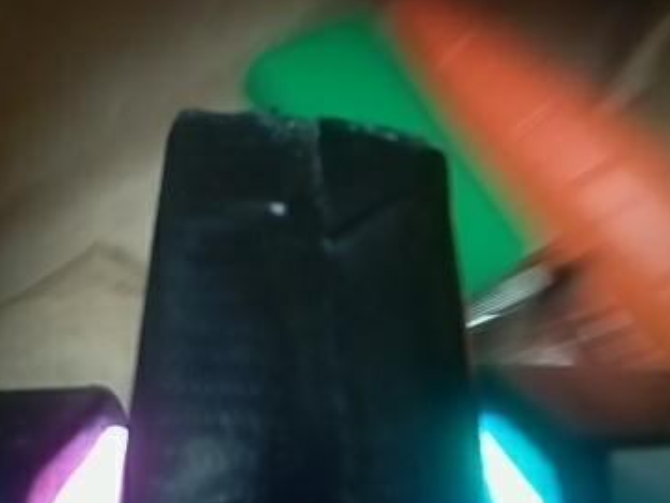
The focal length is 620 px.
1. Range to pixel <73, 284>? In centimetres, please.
Roughly 14.2 centimetres from the viewpoint.
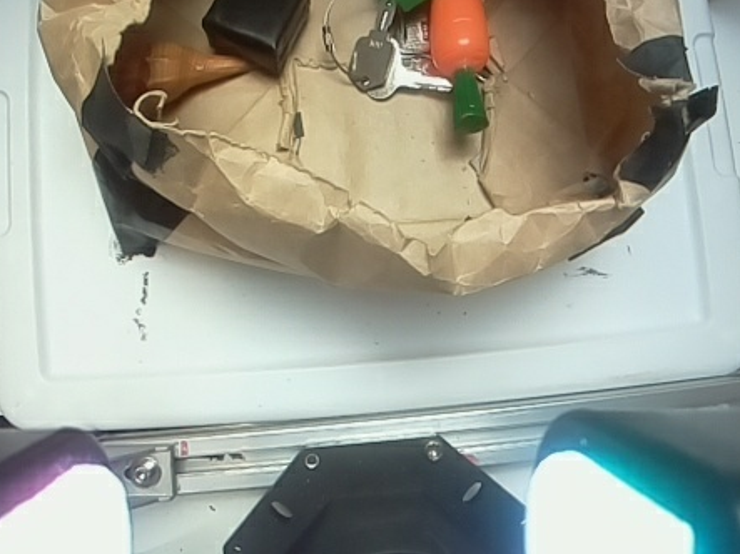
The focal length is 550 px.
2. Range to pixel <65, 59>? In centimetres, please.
Roughly 18.3 centimetres from the viewpoint.
